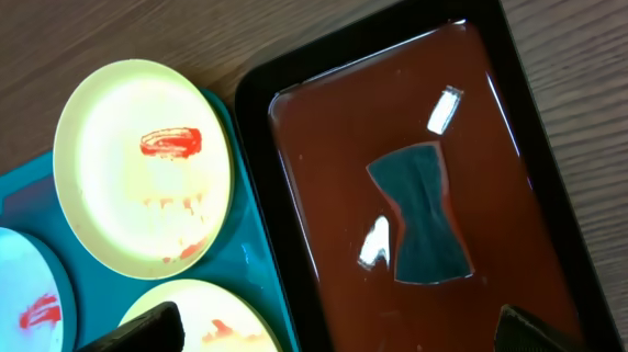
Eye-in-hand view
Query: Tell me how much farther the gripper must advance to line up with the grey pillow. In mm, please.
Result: I can't find the grey pillow in this picture.
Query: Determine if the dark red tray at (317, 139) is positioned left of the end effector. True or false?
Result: True
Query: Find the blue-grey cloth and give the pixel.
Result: (422, 216)
